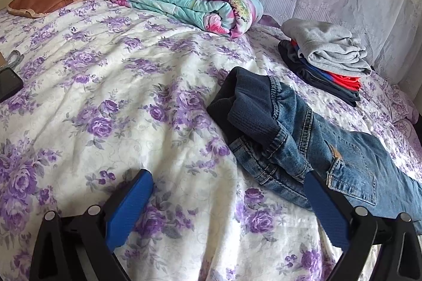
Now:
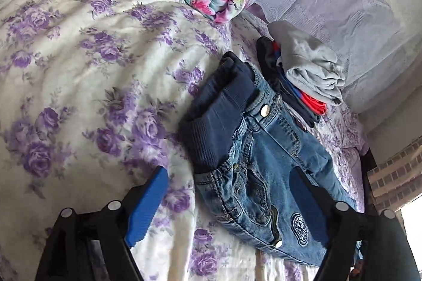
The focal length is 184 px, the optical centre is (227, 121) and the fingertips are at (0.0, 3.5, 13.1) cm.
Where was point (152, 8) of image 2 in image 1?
[175, 38]
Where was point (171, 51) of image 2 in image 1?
[199, 59]
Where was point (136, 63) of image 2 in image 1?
[173, 70]
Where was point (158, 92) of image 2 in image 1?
[195, 82]
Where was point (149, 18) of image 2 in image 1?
[174, 45]
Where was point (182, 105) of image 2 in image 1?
[214, 91]
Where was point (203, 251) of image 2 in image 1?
[256, 208]
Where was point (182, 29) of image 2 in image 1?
[203, 46]
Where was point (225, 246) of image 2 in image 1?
[278, 205]
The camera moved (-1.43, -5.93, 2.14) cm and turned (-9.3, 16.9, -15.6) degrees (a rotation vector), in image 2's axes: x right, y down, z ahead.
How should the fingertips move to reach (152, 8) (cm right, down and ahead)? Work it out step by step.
Same point in image 1: (175, 38)
Lens distortion: too large to triangulate
Depth: about 20.8 cm
Right of the camera: about -10.6 cm
Down from the camera: about -16.1 cm
From the fingertips = (right, down, depth) - fingertips = (-10.6, -16.1, 20.8) - (0.0, 3.5, 13.1) = (-10.6, -19.6, 7.7) cm
Between the fingers? no
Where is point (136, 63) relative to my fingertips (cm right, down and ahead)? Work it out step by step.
Same point in image 1: (173, 70)
Lens distortion: noticeable, but triangulation still works here
Without the rotation = (173, 70) rotated by (9.3, -16.9, 15.6) degrees = (125, 2)
Parallax in y = 2 - 63 = -61 px
Pixels from centre = 2 - 121 = -119 px
Depth = (focal length * move down - pixels from centre * move ahead) / parallax = (184 * (-5.93) - (-119) * 2.14) / (-61) = (-1091.12 - (-254.66)) / (-61) = -836.46 / (-61) = 13.7 cm
Right of the camera: about -7.8 cm
Down from the camera: about -5.0 cm
From the fingertips = (right, down, depth) - fingertips = (-7.8, -5.0, 13.7) - (0.0, 3.5, 13.1) = (-7.8, -8.5, 0.6) cm
Between the fingers? no
